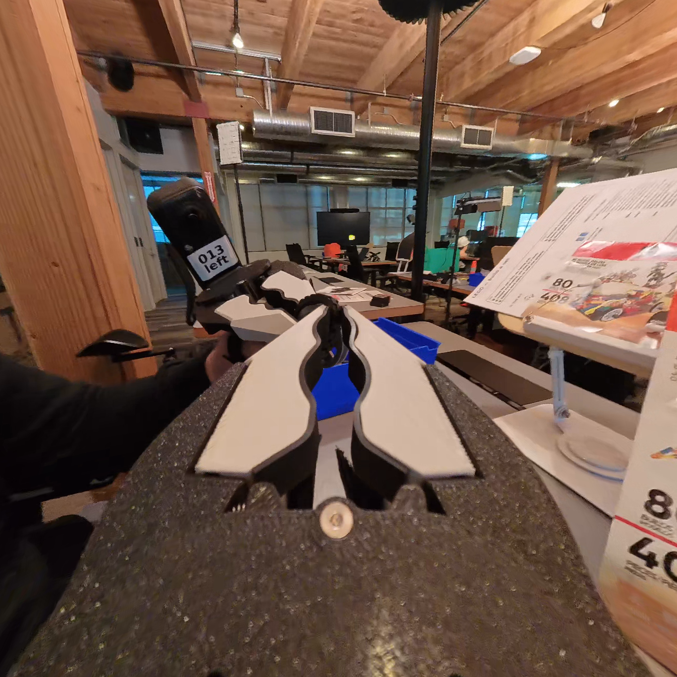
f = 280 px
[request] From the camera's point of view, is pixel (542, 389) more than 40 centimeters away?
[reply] yes
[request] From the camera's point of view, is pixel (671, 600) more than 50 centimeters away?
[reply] no
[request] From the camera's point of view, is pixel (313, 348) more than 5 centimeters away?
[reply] yes
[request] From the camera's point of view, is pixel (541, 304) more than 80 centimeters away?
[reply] no
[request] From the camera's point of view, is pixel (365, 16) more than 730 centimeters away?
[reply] no
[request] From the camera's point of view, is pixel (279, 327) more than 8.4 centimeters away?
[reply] yes
